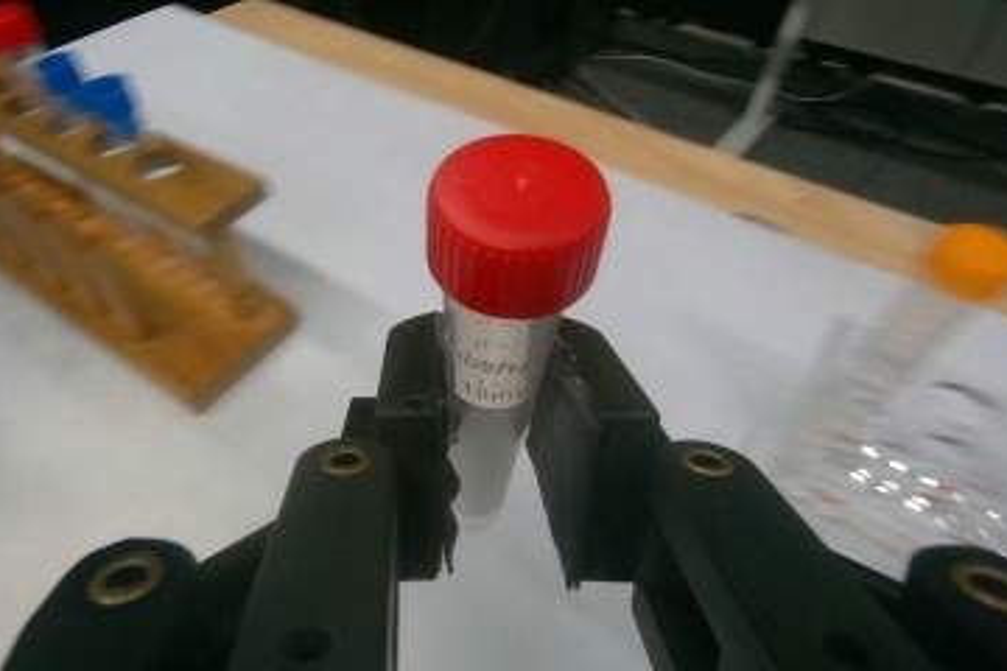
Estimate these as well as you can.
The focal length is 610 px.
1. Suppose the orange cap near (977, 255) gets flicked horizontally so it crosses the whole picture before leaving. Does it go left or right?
Left
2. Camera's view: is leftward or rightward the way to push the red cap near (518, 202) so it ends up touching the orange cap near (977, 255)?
Rightward
